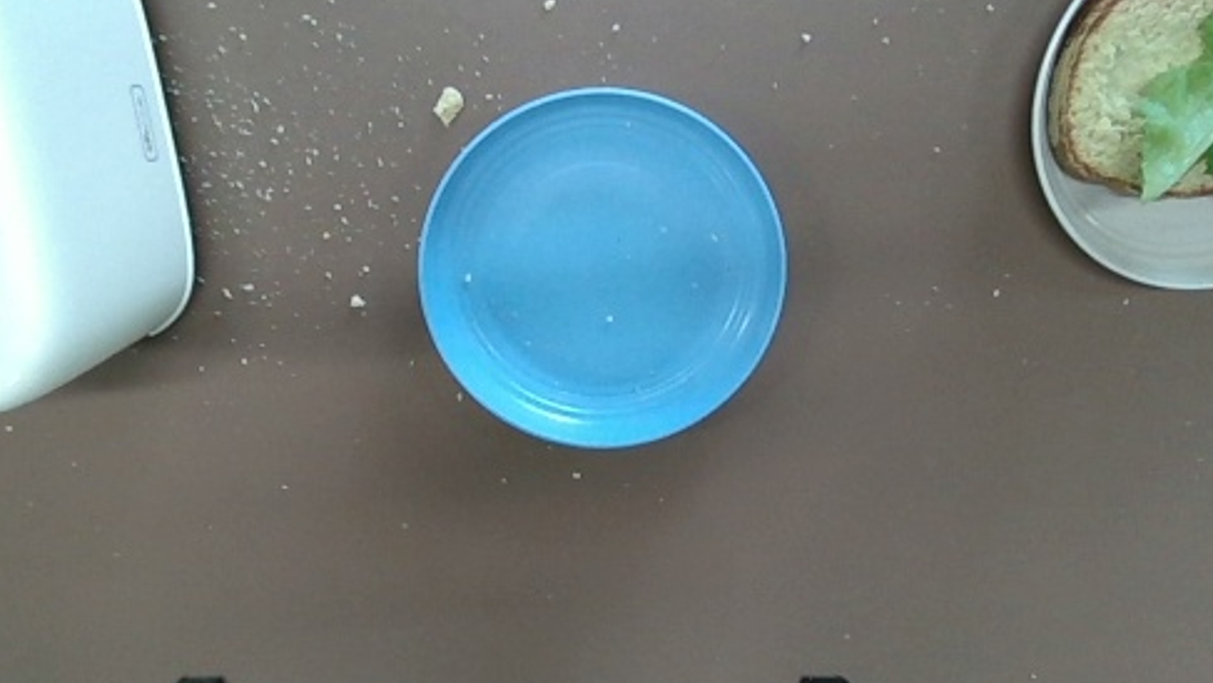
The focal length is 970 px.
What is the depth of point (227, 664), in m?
0.615
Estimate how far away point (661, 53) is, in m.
0.515
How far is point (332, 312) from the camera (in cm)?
55.2
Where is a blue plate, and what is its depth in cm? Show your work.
Location: (601, 240)
Edge pixels: (419, 269), (785, 269)
Apparent size = 785 − 419 = 366 px
Actual size ≈ 19.8 cm
Distance from the camera = focal length × actual size ÷ apparent size = 970 × 19.8 ÷ 366 = 52.5 cm
